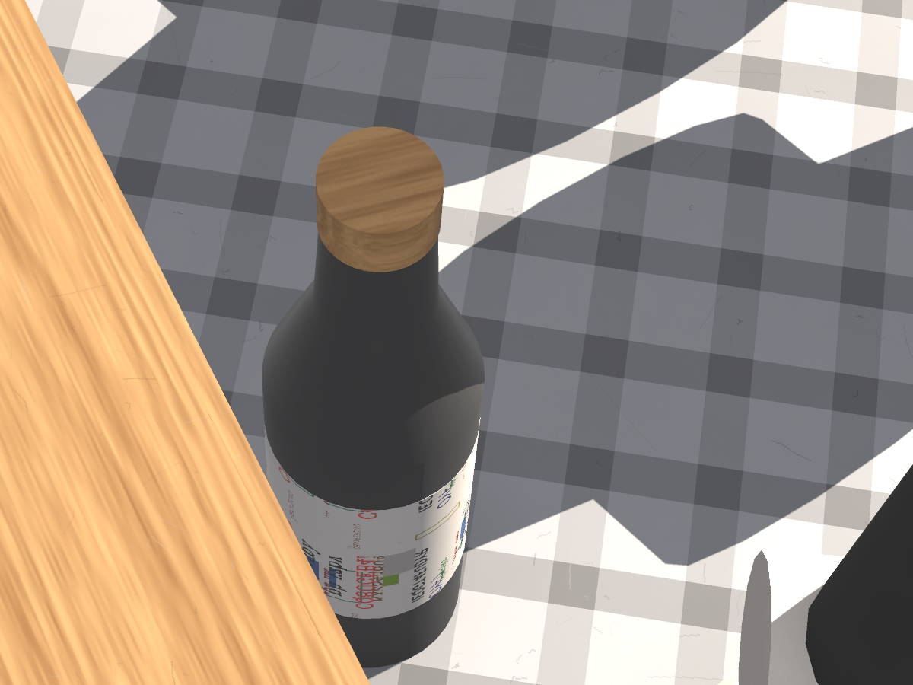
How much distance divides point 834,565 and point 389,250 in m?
0.15

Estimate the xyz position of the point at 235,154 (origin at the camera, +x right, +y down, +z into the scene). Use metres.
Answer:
(-0.079, -0.067, 0.807)

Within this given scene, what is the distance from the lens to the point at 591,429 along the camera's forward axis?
75.8cm

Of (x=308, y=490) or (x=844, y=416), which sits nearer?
(x=308, y=490)

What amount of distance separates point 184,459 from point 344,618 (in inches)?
11.62

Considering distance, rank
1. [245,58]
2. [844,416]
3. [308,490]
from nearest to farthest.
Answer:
[308,490] < [844,416] < [245,58]

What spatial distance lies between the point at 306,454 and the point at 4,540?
21.7cm

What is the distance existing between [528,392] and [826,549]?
11.2 centimetres

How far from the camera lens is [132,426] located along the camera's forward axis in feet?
1.29

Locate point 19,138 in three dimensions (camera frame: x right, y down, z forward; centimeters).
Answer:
(-8.2, -3.8, 42.3)

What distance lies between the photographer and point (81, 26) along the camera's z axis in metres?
0.83

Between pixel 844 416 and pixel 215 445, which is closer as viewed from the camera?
pixel 215 445

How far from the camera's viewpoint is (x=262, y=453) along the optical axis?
2.454ft

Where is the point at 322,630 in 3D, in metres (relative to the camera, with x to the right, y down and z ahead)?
(-0.022, 0.048, 0.377)

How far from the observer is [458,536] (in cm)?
66.4

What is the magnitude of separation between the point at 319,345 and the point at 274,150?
248 millimetres

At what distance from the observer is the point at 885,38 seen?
2.778 ft

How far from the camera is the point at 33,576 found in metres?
0.38

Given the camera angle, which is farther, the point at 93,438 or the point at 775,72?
the point at 775,72

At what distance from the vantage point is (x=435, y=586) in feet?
2.22

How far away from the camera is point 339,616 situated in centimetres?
67.9

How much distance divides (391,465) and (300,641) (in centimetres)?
21.7

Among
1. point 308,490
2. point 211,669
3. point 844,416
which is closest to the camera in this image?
point 211,669
